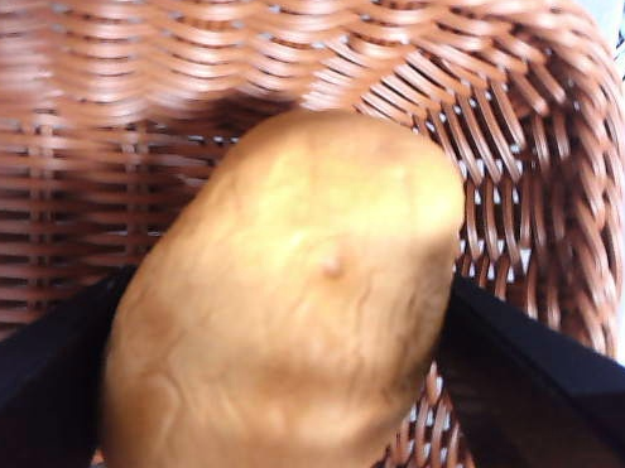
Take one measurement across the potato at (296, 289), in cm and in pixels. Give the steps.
Real size: about 5.8 cm
Edge pixels: (126, 289), (450, 289)
Size in pixels = 450 - 126 = 324 px
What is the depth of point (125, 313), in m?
0.097
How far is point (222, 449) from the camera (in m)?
0.086
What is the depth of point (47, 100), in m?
0.147
